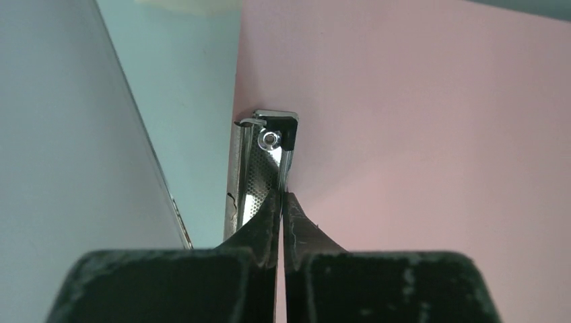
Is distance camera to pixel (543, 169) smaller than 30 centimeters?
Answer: yes
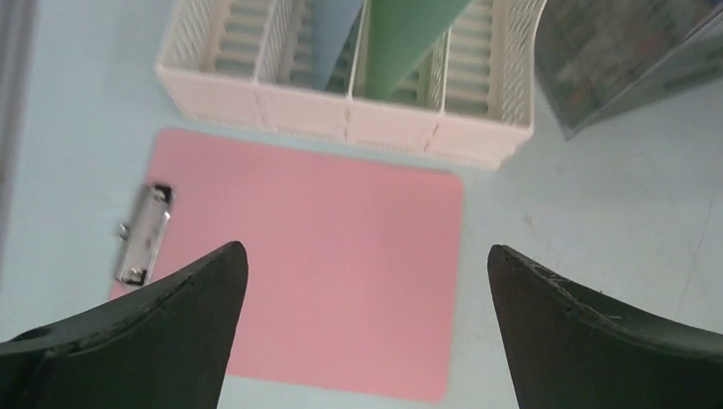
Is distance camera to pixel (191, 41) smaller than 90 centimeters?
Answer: yes
